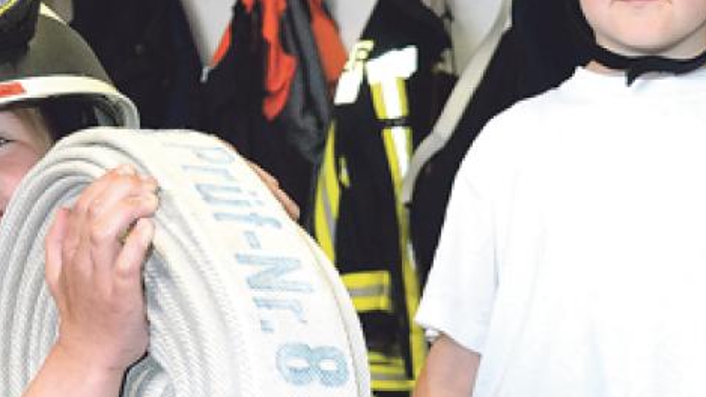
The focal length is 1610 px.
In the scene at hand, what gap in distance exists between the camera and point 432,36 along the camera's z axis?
483 centimetres

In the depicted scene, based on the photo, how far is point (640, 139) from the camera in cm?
228

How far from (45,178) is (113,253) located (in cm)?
15

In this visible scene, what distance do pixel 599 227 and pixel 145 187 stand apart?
3.79 ft

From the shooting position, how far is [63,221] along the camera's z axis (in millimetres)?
1306

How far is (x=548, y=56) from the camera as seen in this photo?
2713 millimetres

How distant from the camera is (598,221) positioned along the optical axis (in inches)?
88.7

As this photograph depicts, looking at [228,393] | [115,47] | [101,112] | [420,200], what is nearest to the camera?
[228,393]

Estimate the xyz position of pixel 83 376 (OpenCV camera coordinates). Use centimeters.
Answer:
(-21, 14, 125)

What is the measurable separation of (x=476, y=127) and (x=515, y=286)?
221 centimetres

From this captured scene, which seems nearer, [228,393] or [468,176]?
[228,393]

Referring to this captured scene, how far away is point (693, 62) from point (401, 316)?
7.60ft

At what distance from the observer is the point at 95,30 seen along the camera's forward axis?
541 centimetres

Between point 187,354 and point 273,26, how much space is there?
4.12 meters

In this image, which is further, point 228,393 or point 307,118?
point 307,118

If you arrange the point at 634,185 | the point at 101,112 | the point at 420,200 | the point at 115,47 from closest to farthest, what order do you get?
the point at 101,112 < the point at 634,185 < the point at 420,200 < the point at 115,47

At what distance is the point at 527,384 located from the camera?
2.24 meters

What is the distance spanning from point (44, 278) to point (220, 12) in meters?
4.55

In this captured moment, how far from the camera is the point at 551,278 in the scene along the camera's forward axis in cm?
225

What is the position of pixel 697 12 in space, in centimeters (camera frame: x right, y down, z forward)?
(48, -26, 228)

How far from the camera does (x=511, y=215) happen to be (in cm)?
232

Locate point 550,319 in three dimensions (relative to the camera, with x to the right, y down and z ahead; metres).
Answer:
(0.27, 0.17, 2.24)

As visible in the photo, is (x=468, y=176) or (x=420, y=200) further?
(x=420, y=200)
